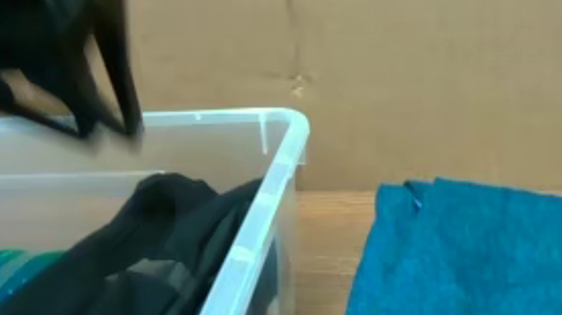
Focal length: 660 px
As for point (434, 309) and point (508, 31), the farther away is point (508, 31).
The z-distance from the camera to point (227, 1) is 607 mm.
In terms of distance to the camera, between point (55, 169) and point (442, 29) the larger belongs to point (442, 29).
Seen from the camera, point (5, 106) lies at a depth of 306 mm.
The estimated distance from point (55, 169) to point (227, 1) is 231 mm.
Relative to the camera, point (489, 51) sits at a depth of 578 mm.
